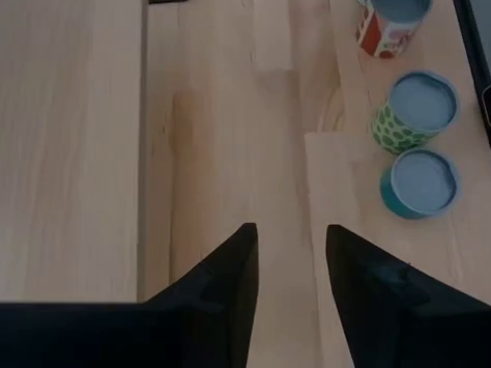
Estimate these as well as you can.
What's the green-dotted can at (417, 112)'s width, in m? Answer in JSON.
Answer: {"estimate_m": 0.057}
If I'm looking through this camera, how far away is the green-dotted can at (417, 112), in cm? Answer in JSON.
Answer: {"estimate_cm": 30.4}
